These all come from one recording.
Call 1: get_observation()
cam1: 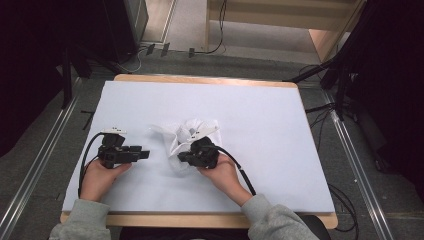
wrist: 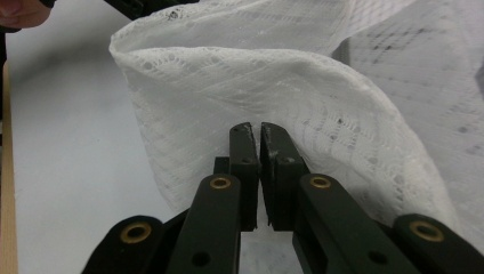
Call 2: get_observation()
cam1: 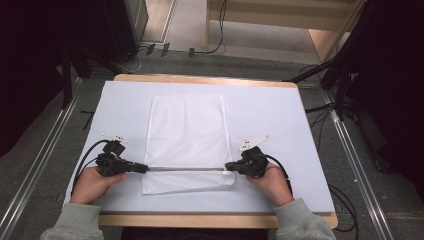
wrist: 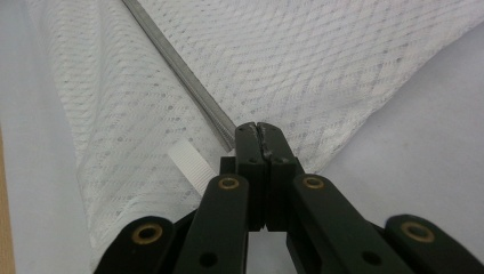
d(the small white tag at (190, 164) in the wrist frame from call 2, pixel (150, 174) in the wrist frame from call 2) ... 0.020 metres
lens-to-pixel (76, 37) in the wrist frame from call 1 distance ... 0.266 metres
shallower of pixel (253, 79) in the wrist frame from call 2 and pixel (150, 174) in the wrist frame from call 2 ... Pixel (150, 174) in the wrist frame from call 2
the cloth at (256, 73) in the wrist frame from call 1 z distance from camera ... 0.103 metres
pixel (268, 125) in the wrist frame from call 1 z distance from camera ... 0.109 metres
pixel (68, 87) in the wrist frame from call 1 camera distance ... 0.226 metres
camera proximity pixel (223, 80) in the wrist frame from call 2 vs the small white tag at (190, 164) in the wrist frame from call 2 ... The small white tag at (190, 164) in the wrist frame from call 2
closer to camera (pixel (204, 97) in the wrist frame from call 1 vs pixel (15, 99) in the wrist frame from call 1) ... Pixel (204, 97) in the wrist frame from call 1
